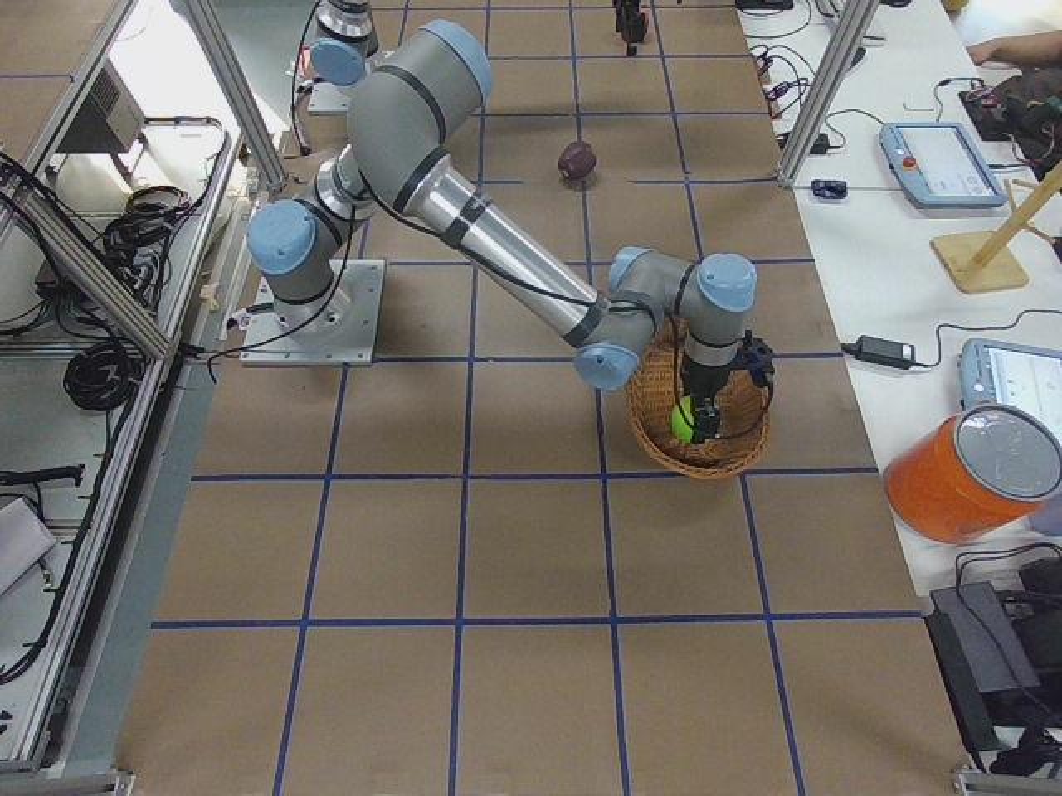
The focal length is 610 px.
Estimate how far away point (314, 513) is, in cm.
103.5
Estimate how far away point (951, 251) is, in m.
1.396
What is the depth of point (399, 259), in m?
1.307
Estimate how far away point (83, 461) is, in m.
1.790
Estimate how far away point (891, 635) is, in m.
0.931
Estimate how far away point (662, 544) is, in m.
1.003
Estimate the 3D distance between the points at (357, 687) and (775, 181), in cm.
132.2
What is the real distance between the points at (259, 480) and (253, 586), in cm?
18.0
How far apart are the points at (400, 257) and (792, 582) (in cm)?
96.9
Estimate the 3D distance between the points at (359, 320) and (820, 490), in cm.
90.7
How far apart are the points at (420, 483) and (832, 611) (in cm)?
69.1
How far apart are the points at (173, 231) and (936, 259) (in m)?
2.387
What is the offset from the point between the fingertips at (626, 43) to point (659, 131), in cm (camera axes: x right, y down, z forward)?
9.7, 15.9, 10.0
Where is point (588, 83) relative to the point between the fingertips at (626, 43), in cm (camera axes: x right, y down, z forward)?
-6.7, -1.7, 21.6
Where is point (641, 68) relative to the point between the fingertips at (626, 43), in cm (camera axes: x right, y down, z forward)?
7.6, -6.2, 22.8
